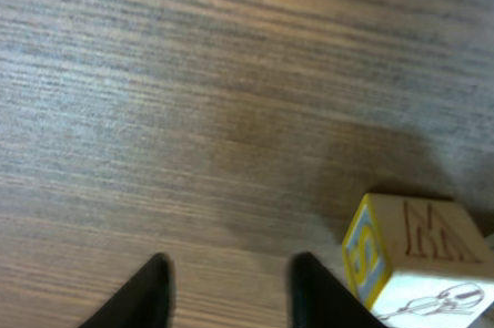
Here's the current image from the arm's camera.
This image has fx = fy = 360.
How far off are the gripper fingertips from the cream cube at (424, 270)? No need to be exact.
5 cm
